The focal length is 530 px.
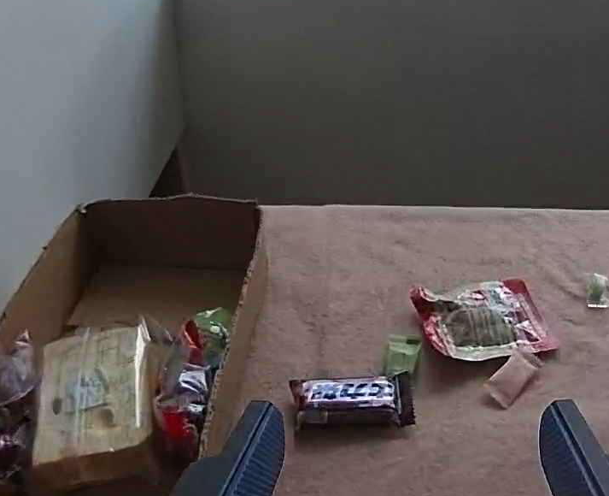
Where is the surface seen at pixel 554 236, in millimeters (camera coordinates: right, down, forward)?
(231, -12, 448)

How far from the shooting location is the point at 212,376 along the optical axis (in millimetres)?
303

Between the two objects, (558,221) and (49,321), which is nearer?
(49,321)

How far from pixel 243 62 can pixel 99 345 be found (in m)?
0.66

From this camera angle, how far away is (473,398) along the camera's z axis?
0.32 m

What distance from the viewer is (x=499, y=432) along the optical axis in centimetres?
29.9

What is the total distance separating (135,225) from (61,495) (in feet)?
0.73

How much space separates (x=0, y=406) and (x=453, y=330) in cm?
31.1

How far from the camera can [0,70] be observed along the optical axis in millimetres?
386

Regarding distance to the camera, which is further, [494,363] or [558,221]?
[558,221]

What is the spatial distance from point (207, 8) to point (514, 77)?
536mm

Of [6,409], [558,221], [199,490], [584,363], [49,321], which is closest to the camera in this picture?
[199,490]

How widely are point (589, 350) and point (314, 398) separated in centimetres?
21.0

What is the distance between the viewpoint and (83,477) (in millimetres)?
258

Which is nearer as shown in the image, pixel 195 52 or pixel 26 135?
pixel 26 135

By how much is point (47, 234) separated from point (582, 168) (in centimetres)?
92.3

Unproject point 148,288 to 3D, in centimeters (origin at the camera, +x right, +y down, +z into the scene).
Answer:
(-12.9, 3.2, 41.9)

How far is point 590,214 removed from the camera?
0.47 m

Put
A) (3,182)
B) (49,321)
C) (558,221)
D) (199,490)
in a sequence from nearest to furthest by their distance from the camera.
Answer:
(199,490)
(49,321)
(3,182)
(558,221)

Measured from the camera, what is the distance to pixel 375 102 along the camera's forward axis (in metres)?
0.88

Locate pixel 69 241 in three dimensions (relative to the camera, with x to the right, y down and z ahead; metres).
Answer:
(-0.194, -0.007, 0.401)

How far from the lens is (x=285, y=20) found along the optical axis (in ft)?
2.66

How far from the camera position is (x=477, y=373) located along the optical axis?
33.9 centimetres
